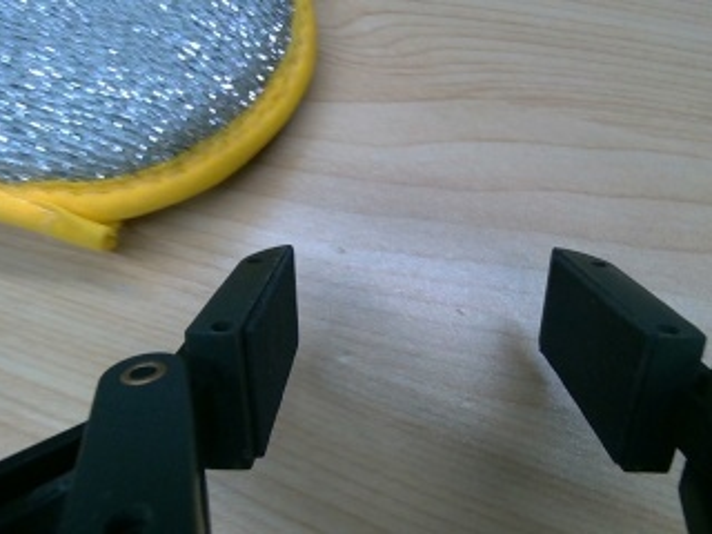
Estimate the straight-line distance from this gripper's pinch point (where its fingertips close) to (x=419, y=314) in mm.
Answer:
8

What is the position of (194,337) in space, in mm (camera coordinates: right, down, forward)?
(-22, 10, 67)

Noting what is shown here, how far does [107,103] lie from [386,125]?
2.81 inches

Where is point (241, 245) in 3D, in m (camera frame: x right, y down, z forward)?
(-0.030, -0.005, 0.127)

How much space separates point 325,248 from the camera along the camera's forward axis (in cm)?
12.6

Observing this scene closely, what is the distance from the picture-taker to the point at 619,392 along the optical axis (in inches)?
2.81

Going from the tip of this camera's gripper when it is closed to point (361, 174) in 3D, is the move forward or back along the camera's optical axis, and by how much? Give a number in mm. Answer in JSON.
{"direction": "forward", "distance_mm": 23}

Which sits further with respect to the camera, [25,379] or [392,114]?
[392,114]

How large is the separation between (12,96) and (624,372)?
13.8 centimetres

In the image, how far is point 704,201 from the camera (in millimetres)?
126

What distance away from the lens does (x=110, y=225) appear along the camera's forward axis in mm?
118

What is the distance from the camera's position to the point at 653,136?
0.445ft

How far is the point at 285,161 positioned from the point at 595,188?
0.086 meters

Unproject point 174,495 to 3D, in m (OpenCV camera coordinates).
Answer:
(-0.018, 0.022, 0.048)

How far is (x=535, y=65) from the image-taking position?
5.83 inches

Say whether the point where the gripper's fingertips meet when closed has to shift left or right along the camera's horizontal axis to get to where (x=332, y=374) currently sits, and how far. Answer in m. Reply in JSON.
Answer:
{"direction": "left", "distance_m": 0.020}

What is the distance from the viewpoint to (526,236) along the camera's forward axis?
12.5 cm

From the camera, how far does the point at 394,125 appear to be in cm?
14.1

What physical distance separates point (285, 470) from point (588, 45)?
15.3cm

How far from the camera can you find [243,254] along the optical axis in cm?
12.6

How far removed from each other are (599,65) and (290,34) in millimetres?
95

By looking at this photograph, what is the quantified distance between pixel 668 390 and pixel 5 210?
0.135 metres

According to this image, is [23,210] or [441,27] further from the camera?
[441,27]

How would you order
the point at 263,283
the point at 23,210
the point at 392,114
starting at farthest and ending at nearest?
the point at 392,114 > the point at 23,210 > the point at 263,283

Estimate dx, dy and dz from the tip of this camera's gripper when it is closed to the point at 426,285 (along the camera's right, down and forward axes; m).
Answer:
(0.003, -0.002, 0.009)

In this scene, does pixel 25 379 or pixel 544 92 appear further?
pixel 544 92

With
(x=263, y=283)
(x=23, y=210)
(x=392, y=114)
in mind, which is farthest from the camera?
(x=392, y=114)
